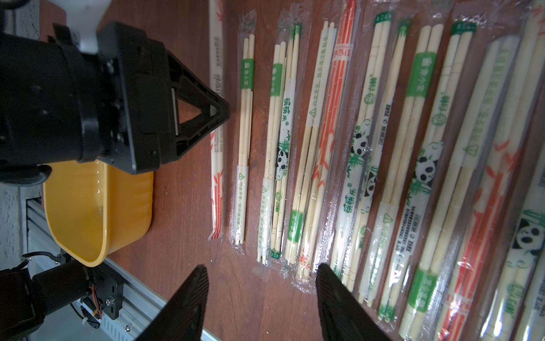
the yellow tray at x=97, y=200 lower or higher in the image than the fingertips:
Higher.
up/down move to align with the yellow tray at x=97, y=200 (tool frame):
9.9 cm down.
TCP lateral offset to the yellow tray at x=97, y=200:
28.3 cm to the left.
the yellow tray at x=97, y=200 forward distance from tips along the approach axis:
19.8 cm.
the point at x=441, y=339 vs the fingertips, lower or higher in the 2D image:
Lower.
